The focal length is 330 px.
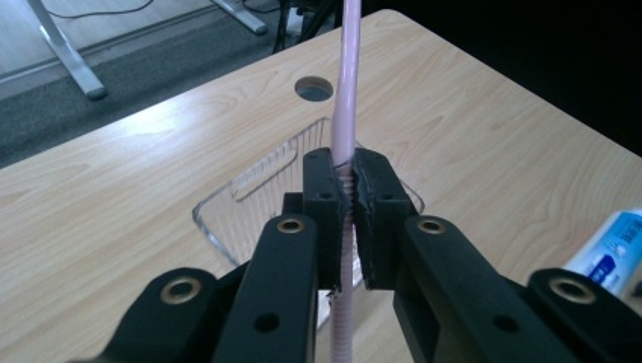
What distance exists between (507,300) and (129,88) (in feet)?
4.80

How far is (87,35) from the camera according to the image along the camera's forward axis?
1386 mm

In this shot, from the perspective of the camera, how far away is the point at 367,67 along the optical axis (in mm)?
451

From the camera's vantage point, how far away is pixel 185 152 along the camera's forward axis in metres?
0.34

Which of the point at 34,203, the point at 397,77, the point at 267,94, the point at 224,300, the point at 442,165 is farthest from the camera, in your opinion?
the point at 397,77

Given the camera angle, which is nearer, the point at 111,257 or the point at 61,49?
the point at 111,257

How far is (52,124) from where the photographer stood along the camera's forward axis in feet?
3.64

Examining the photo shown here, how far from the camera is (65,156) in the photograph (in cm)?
32.0

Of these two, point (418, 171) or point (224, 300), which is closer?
point (224, 300)

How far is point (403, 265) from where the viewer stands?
0.268 ft

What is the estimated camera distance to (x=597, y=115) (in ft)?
1.97

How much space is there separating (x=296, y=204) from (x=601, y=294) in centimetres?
7.1

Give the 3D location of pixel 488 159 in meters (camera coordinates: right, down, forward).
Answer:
(0.193, -0.026, 0.378)

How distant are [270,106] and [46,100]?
1.22 metres

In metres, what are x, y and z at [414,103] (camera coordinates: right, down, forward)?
(0.119, -0.100, 0.420)

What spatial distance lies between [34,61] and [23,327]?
1.48 meters

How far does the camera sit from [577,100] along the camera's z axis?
612 mm
